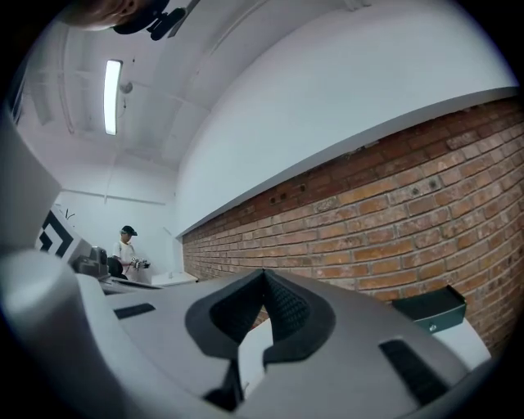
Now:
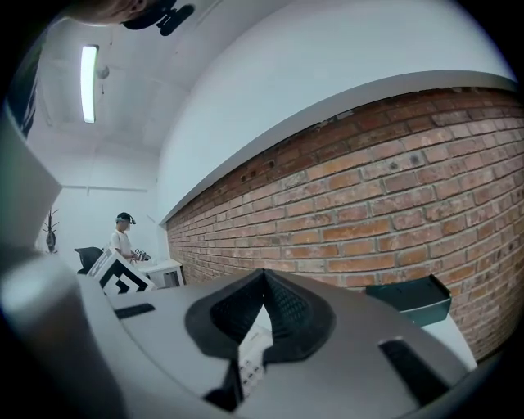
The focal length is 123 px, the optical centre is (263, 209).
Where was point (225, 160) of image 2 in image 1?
[258, 184]
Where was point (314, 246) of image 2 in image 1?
[346, 266]
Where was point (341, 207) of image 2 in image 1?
[370, 230]
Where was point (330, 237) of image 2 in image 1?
[361, 258]
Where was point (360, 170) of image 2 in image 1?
[387, 196]
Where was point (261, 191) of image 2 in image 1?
[292, 213]
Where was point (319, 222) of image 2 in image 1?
[351, 244]
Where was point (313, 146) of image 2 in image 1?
[343, 173]
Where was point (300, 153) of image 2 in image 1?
[331, 179]
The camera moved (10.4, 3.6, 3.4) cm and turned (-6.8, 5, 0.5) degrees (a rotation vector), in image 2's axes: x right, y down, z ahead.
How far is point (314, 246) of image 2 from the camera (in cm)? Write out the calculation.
In image 1: (346, 266)
Lens distortion: too large to triangulate
Estimated depth ≈ 43.9 cm
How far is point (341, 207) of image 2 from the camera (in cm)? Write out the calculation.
In image 1: (370, 230)
Lens distortion: too large to triangulate
Estimated depth ≈ 38.6 cm
